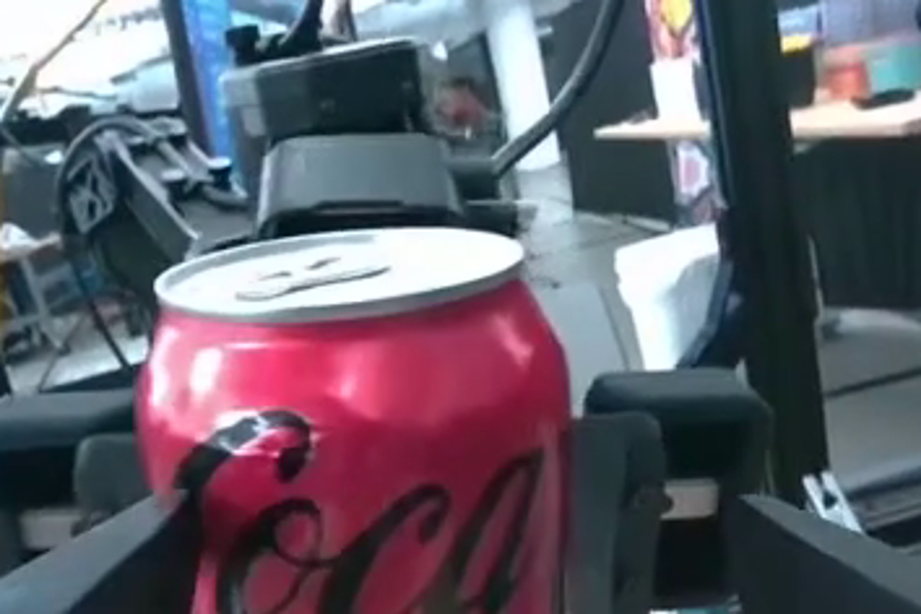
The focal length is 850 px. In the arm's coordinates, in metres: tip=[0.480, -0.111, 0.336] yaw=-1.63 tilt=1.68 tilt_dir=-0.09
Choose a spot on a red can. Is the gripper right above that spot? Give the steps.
Red can: pixel (357, 375)
Where the gripper would land: (467, 529)
Gap right in the picture ~ -0.008 m
Gap up in the picture ~ -0.005 m (measured in the arm's xy plane; from this camera angle, the point appears above the landing spot)
Picture right, in the arm's axes = (cos(yaw), sin(yaw)) = (cos(-1.63), sin(-1.63)) = (-0.059, -0.998)
Picture up, in the arm's axes = (-sin(yaw), cos(yaw)) = (0.998, -0.059)
Move = gap right * picture right + gap up * picture up = -0.008 * (-0.059, -0.998) + (-0.005) * (0.998, -0.059) = (-0.005, 0.008) m
Goal = tip + move = (0.480, -0.111) + (-0.005, 0.008) = (0.475, -0.103) m
Length of the move = sqrt((-0.005)**2 + 0.008**2) = 0.009 m
Lined up (within 0.02 m)? 0.009 < 0.02, so yes
